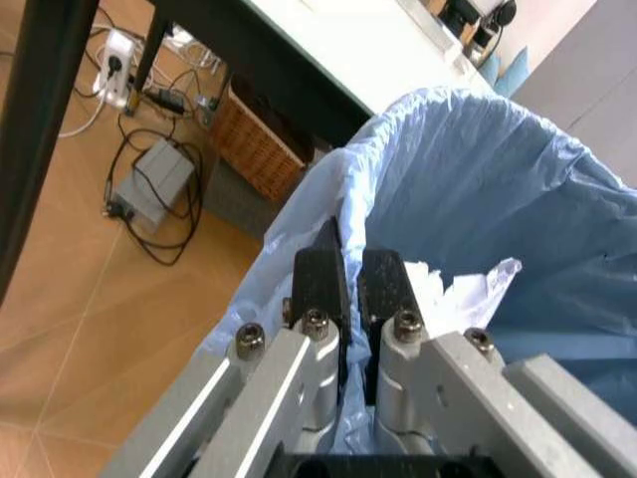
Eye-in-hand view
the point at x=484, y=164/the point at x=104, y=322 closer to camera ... The point at x=484, y=164.
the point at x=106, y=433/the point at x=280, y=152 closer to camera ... The point at x=106, y=433.
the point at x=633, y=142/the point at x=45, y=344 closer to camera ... The point at x=45, y=344.
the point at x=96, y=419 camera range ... 69.1 cm.
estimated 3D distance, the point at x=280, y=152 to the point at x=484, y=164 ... 89.4 cm.
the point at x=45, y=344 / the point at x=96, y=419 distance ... 16.7 cm.
